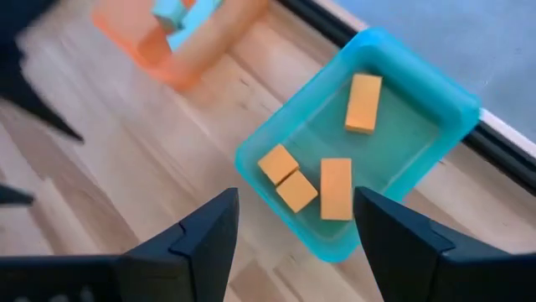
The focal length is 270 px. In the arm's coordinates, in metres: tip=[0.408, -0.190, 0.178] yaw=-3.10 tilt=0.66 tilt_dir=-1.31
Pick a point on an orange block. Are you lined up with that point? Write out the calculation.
Orange block: pixel (336, 167)
Where the gripper would land if lowered straight down: (313, 218)
Gap right in the image ≈ 0.025 m
Gap up in the image ≈ 0.050 m
Image right, in the arm's axes = (cos(yaw), sin(yaw)) = (cos(-3.10), sin(-3.10)) = (-0.999, -0.042)
Image up, in the arm's axes = (-sin(yaw), cos(yaw)) = (0.042, -0.999)
Move = gap right × image right + gap up × image up = 0.025 × (-0.999, -0.042) + 0.050 × (0.042, -0.999) = (-0.023, -0.051) m
Goal = tip + move = (0.408, -0.190) + (-0.023, -0.051) = (0.385, -0.241) m
Length of the move = √((-0.023)² + (-0.051)²) = 0.056 m
Lined up (within 0.02 m)? 0.056 ≥ 0.02, so no
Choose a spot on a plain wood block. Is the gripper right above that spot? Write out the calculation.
Plain wood block: pixel (296, 191)
Where the gripper would land if lowered straight down: (313, 218)
Gap right in the image ≈ -0.014 m
Gap up in the image ≈ 0.025 m
Image right, in the arm's axes = (cos(yaw), sin(yaw)) = (cos(-3.10), sin(-3.10)) = (-0.999, -0.042)
Image up, in the arm's axes = (-sin(yaw), cos(yaw)) = (0.042, -0.999)
Move = gap right × image right + gap up × image up = -0.014 × (-0.999, -0.042) + 0.025 × (0.042, -0.999) = (0.015, -0.024) m
Goal = tip + move = (0.408, -0.190) + (0.015, -0.024) = (0.423, -0.214) m
Length of the move = √(0.015² + (-0.024)²) = 0.028 m
Lined up (within 0.02 m)? 0.028 ≥ 0.02, so no
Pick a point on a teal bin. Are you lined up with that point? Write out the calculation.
Teal bin: pixel (429, 110)
Where the gripper would land if lowered straight down: (313, 218)
Gap right in the image ≈ 0.123 m
Gap up in the image ≈ 0.106 m
Image right, in the arm's axes = (cos(yaw), sin(yaw)) = (cos(-3.10), sin(-3.10)) = (-0.999, -0.042)
Image up, in the arm's axes = (-sin(yaw), cos(yaw)) = (0.042, -0.999)
Move = gap right × image right + gap up × image up = 0.123 × (-0.999, -0.042) + 0.106 × (0.042, -0.999) = (-0.118, -0.111) m
Goal = tip + move = (0.408, -0.190) + (-0.118, -0.111) = (0.290, -0.301) m
Length of the move = √((-0.118)² + (-0.111)²) = 0.162 m
Lined up (within 0.02 m)? 0.162 ≥ 0.02, so no
